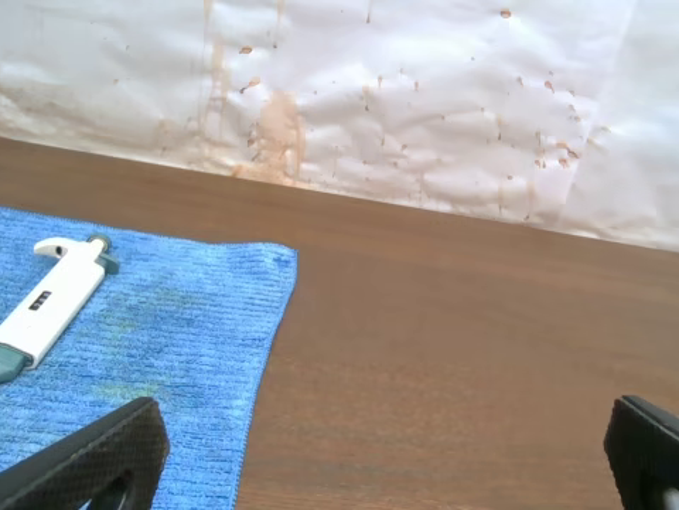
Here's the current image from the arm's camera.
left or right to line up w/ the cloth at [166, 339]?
left
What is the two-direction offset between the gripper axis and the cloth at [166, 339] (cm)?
16.7 cm to the left / 13.1 cm down
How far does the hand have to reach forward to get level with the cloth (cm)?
19.4 cm
